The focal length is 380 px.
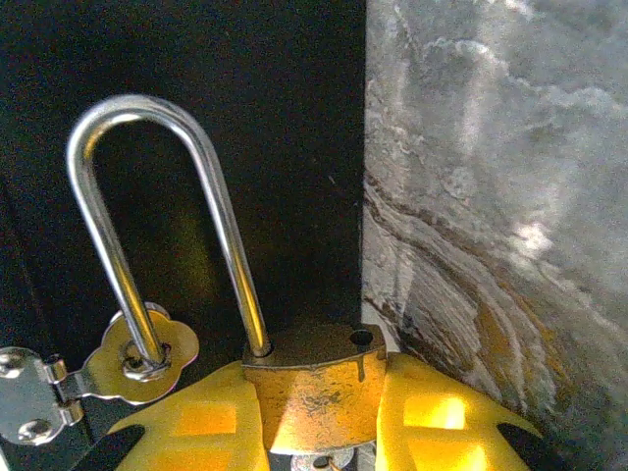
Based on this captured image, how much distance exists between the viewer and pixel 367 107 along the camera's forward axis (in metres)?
0.088

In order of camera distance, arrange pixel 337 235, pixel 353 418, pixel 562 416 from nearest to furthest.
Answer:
pixel 562 416
pixel 353 418
pixel 337 235

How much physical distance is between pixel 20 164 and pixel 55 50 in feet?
0.083

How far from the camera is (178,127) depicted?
69mm

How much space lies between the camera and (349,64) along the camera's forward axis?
3.35 inches

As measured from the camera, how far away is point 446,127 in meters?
0.068

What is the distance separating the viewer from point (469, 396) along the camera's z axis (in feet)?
0.234

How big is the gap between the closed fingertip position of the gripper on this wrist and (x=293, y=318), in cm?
2.1

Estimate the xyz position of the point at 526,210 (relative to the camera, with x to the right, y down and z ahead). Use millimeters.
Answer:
(32, -4, 57)

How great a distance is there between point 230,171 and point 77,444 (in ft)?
0.284

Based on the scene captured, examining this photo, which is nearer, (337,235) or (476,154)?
(476,154)

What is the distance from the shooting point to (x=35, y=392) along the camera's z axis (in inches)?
3.65

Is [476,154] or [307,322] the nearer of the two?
[476,154]

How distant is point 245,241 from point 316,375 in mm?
37

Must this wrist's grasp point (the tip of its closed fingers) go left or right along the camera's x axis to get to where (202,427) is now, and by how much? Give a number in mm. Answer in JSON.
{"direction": "left", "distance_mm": 23}

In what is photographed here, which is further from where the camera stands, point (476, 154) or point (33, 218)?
point (33, 218)

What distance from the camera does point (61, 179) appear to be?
0.084m

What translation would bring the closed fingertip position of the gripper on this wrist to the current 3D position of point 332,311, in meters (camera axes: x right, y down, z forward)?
(0.004, -0.014, 0.016)

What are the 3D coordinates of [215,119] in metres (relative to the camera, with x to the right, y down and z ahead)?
(-0.023, -0.027, 0.087)

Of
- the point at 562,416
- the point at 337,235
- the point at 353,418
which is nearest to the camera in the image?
the point at 562,416

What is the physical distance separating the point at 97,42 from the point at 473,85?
0.073m

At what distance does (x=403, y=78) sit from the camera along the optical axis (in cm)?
7.5

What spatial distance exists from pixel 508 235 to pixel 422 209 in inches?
0.79

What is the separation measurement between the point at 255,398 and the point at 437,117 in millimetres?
63

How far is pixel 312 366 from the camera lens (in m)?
0.080

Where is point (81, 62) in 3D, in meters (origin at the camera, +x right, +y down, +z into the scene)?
(-0.048, -0.036, 0.078)
